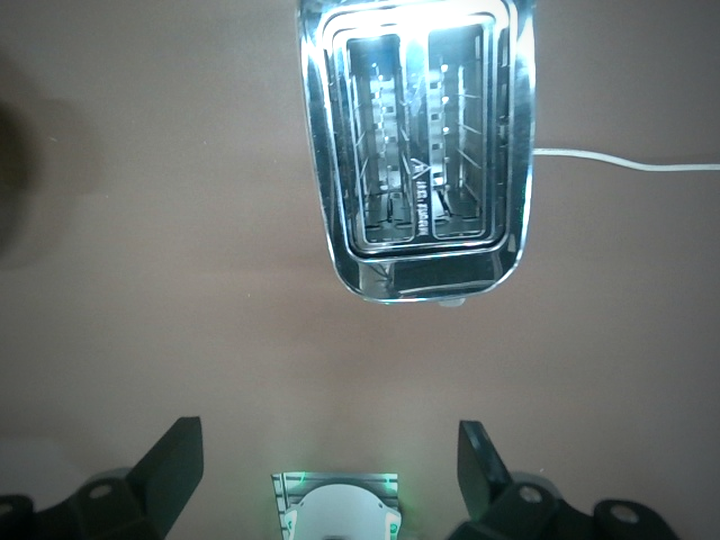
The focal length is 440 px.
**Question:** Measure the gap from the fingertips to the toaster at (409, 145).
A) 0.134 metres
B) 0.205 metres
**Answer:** B

